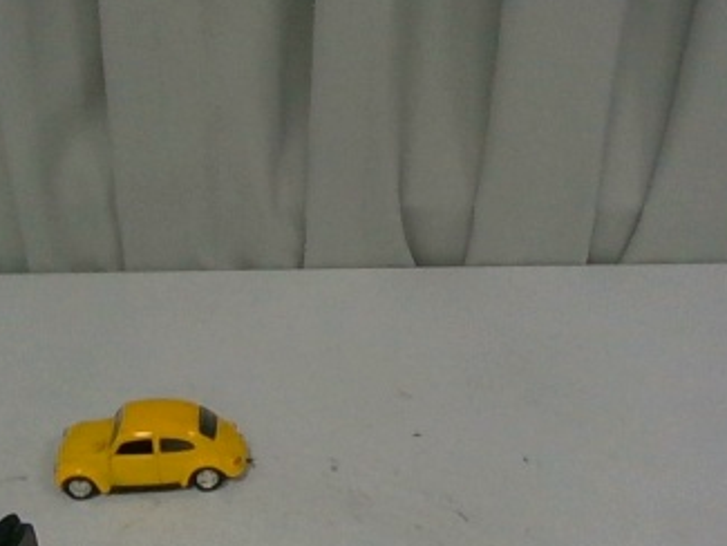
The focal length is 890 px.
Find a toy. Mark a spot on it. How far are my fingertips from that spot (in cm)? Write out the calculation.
Where the fingertips would meet: pixel (357, 521), depth ≈ 10.0 cm
Toy: pixel (159, 444), depth ≈ 47.9 cm
Forward = object depth − fingertip depth = 47.9 − 10.0 = 37.9 cm
Right of the fingertips ≈ -7.6 cm
Down from the fingertips ≈ 4.3 cm
Total distance = √(forward² + right² + down²) = √(37.9² + (-7.6)² + 4.3²) = 38.9 cm
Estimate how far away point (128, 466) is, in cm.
47.8
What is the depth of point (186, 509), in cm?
48.8
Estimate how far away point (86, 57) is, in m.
0.596
